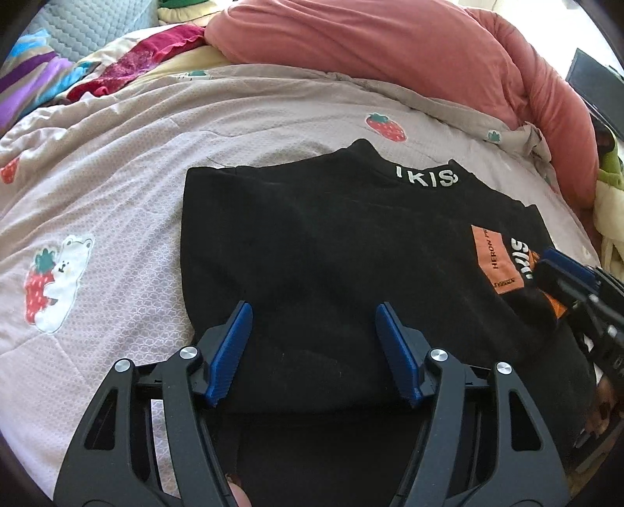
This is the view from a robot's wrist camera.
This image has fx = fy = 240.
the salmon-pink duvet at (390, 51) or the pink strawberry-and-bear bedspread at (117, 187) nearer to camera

The pink strawberry-and-bear bedspread.

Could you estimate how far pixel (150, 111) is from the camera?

21.1 centimetres.

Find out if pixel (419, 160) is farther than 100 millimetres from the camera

Yes.

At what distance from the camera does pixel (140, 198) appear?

15.7 centimetres.

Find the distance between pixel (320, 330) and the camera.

10.6 centimetres.

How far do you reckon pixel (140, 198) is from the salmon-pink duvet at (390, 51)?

41.9 centimetres.

